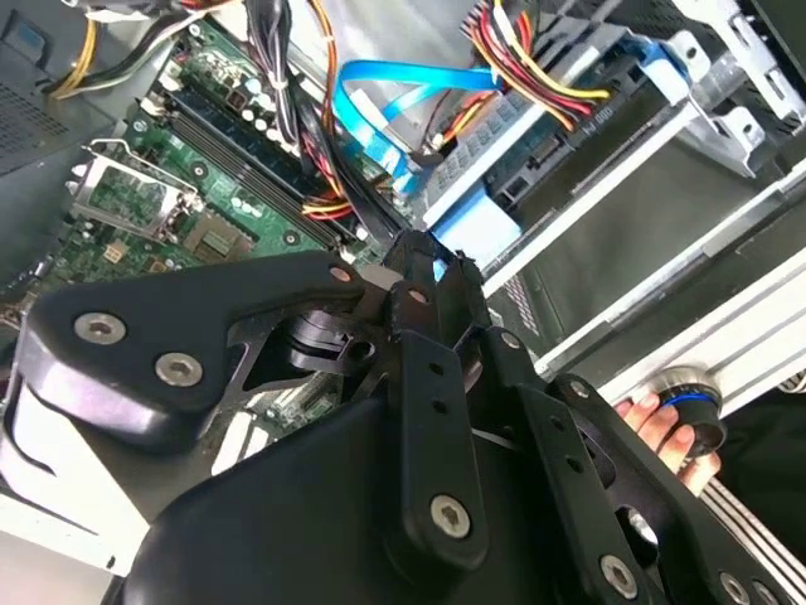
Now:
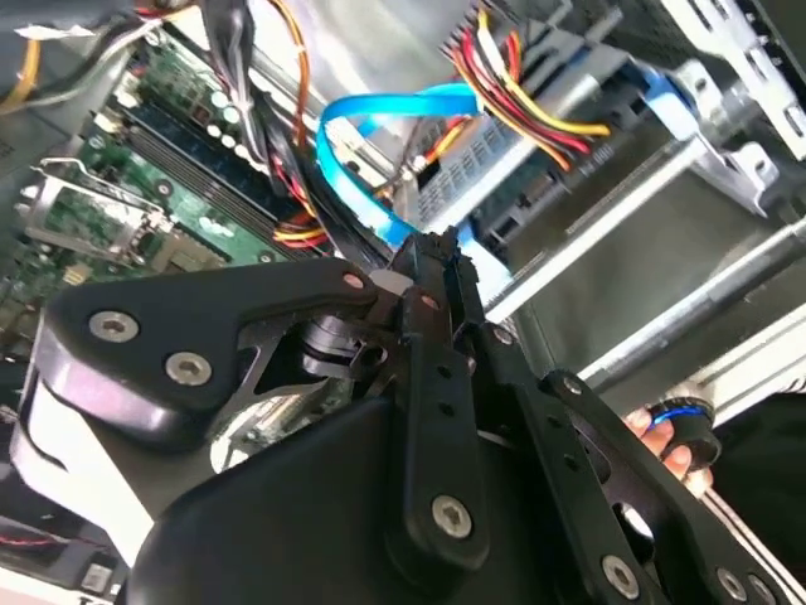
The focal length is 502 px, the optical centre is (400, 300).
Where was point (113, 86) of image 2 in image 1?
[158, 74]
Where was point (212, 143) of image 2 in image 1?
[245, 126]
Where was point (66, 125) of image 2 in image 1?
[112, 111]
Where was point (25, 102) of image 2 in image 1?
[78, 88]
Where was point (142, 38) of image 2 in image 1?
[186, 29]
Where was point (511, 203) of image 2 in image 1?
[522, 165]
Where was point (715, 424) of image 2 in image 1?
[723, 412]
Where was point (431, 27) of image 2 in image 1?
[449, 18]
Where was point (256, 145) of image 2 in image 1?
[288, 125]
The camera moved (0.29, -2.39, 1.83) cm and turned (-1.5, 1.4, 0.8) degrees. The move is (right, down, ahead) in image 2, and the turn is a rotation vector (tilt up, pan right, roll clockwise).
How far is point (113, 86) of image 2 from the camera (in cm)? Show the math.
In image 1: (158, 74)
Lens distortion: small
Corrected for the turn = (158, 74) rotated by (1.5, -1.4, -0.8) degrees = (136, 59)
Parallax in y = 59 − 86 = -27 px
Pixels from centre = 59 − 300 = -241 px
Depth = (focal length × move down − pixels from centre × move ahead) / parallax = (502 × (-2.39) − (-241) × 1.83) / (-27) = (-1199.78 − (-441.03)) / (-27) = -758.75 / (-27) = 28.1 cm
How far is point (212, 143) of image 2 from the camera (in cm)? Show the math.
In image 1: (245, 126)
Lens distortion: small
Corrected for the turn = (245, 126) rotated by (1.5, -1.4, -0.8) degrees = (227, 112)
Parallax in y = 112 − 143 = -31 px
Pixels from centre = 112 − 300 = -188 px
Depth = (focal length × move down − pixels from centre × move ahead) / parallax = (502 × (-2.39) − (-188) × 1.83) / (-31) = (-1199.78 − (-344.04)) / (-31) = -855.74 / (-31) = 27.6 cm
